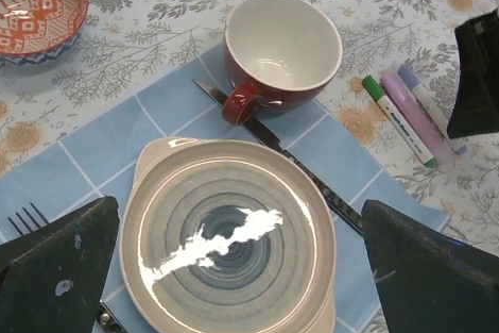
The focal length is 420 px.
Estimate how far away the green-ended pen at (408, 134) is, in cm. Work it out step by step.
Real size ~ 12.2 cm
Edges: (365, 77), (432, 166)
Size in the image = sqrt((432 - 365)**2 + (166 - 77)**2) = 111 px
Depth = focal length * real size / size in the image = 420 * 12.2 / 111 = 46.2 cm
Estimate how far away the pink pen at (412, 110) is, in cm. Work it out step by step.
Real size ~ 12.2 cm
Edges: (384, 73), (450, 162)
Size in the image = sqrt((450 - 384)**2 + (162 - 73)**2) = 111 px
Depth = focal length * real size / size in the image = 420 * 12.2 / 111 = 46.2 cm
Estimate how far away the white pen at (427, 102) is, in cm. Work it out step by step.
Real size ~ 12.4 cm
Edges: (401, 66), (463, 153)
Size in the image = sqrt((463 - 401)**2 + (153 - 66)**2) = 107 px
Depth = focal length * real size / size in the image = 420 * 12.4 / 107 = 48.7 cm
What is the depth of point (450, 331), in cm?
8.7
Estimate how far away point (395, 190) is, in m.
0.428
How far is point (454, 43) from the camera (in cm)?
53.3
